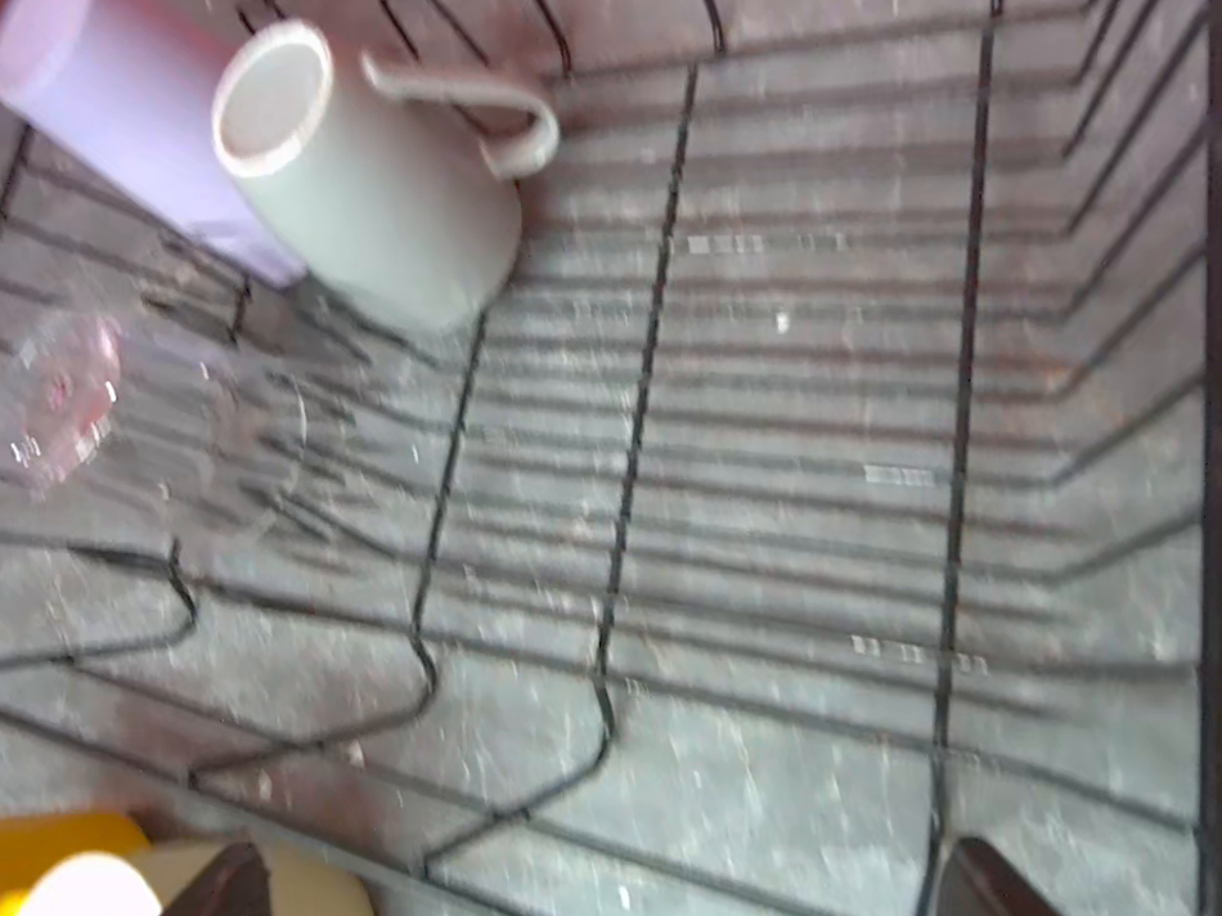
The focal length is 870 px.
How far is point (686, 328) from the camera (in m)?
0.35
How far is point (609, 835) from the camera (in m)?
0.31
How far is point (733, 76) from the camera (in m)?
0.37
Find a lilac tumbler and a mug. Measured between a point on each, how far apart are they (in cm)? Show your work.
Lilac tumbler: pixel (102, 66), depth ≈ 31.8 cm
Mug: pixel (376, 189), depth ≈ 30.0 cm
Gap across the image ≈ 11.5 cm
Depth gap = 31.8 - 30.0 = 1.8 cm
Distance = √(gap across the image² + depth gap²) = √(11.5² + 1.8²) = 11.6 cm
